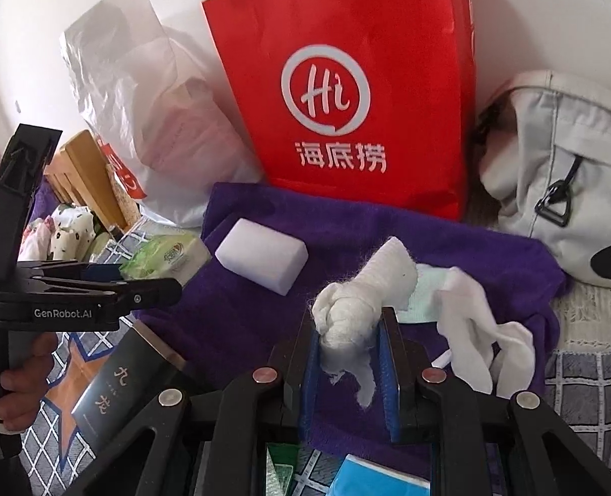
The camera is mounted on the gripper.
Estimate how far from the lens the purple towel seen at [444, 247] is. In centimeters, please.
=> 26.1 cm
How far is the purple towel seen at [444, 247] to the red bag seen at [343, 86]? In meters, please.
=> 0.167 m
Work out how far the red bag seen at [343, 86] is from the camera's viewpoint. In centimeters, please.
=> 22.8 cm
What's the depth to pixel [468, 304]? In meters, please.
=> 0.175 m
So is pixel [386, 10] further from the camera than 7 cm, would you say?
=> yes
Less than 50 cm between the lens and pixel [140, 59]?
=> yes
